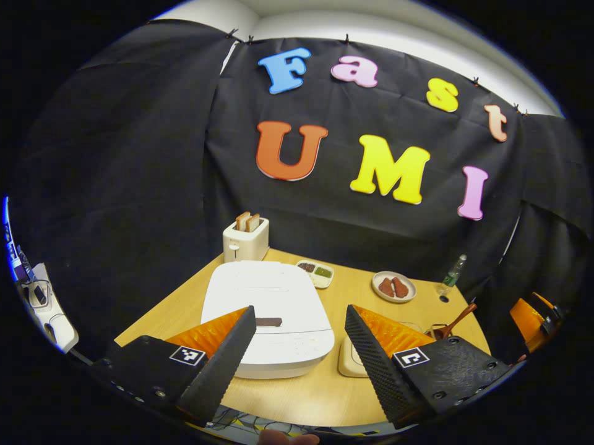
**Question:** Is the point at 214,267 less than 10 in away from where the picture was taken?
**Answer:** Nope.

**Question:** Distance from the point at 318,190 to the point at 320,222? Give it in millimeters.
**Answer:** 165 mm.

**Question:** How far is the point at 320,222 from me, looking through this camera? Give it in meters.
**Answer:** 0.875 m.

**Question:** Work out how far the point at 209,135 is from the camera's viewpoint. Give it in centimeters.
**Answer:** 80.6 cm.

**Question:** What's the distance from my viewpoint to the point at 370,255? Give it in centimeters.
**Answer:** 87.5 cm.

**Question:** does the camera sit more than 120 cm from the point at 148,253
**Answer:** Nope.

